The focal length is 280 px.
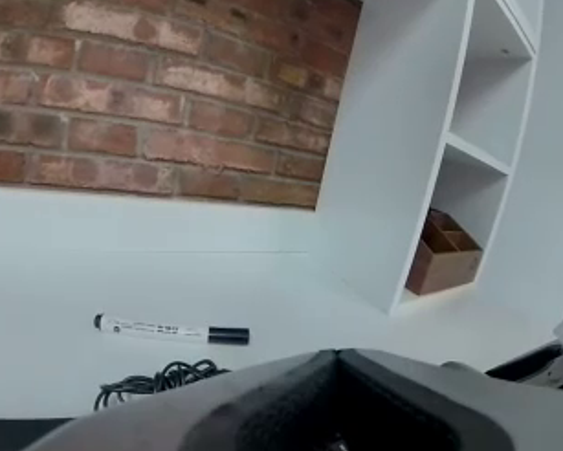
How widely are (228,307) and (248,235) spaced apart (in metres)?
0.180

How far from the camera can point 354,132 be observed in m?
0.430

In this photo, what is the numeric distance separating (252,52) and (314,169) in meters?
0.267

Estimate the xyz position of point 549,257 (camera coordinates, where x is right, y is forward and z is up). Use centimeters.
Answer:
(49.3, 37.2, -6.6)

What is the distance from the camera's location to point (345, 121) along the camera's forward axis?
450 millimetres

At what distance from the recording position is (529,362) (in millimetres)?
185

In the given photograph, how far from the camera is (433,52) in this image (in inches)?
11.51

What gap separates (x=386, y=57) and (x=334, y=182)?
0.224 metres

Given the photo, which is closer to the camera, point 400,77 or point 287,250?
point 400,77

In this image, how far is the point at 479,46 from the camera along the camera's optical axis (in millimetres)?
399

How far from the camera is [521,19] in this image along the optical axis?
0.967ft

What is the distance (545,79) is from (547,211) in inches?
10.65

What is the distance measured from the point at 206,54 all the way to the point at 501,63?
0.577 m

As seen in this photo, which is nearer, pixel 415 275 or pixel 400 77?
pixel 400 77

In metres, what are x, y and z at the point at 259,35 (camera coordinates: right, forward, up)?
(-0.050, 0.444, 0.341)

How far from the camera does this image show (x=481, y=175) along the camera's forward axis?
0.465 m

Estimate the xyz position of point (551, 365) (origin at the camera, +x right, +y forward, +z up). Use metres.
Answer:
(0.197, 0.137, -0.111)

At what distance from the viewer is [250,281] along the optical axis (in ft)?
1.289

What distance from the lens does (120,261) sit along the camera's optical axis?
1.212 feet

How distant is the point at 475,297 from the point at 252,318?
417 millimetres

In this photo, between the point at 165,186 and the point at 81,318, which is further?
the point at 165,186
